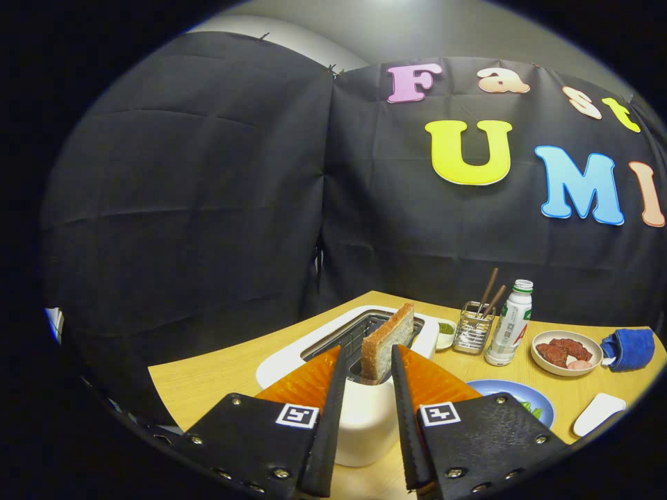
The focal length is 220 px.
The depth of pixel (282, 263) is 805 mm.
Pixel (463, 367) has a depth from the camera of 305 mm.
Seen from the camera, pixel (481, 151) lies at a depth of 551 mm.
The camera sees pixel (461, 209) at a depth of 605 mm.
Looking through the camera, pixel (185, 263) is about 557 mm away.
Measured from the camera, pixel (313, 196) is 874 mm away.
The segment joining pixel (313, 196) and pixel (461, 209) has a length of 556 mm.
